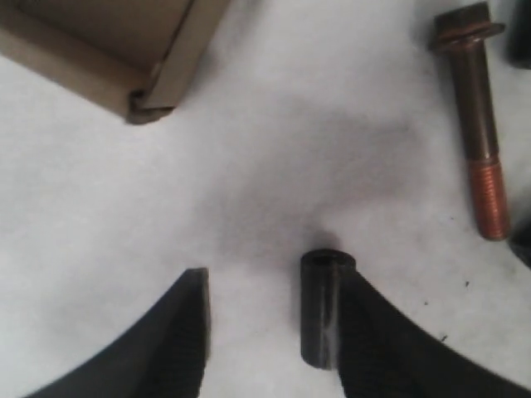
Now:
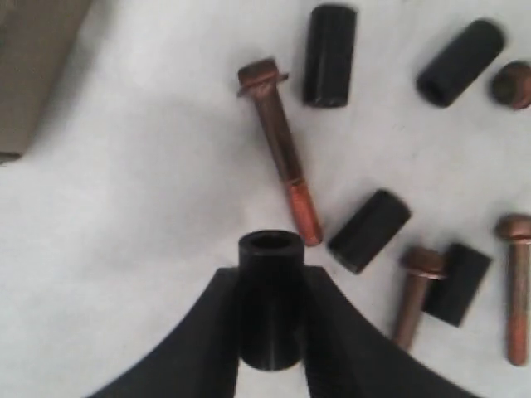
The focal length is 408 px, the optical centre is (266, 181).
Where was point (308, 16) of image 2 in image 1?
out of view
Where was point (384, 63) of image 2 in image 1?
out of view
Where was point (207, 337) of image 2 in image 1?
on the gripper
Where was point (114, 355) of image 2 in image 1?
[227, 335]
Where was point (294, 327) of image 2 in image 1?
on the gripper
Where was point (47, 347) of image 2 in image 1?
hidden
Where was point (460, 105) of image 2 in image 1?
out of view
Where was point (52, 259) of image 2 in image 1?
[172, 232]
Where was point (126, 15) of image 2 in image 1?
out of view
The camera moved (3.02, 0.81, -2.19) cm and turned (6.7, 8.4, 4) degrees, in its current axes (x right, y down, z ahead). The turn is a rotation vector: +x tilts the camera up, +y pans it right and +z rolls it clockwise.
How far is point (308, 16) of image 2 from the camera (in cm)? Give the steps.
Same point in image 1: out of view, so can't triangulate
Estimated depth ~ 17.0 cm
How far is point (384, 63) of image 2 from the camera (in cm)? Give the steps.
Same point in image 1: out of view, so can't triangulate
Estimated depth ~ 18.1 cm
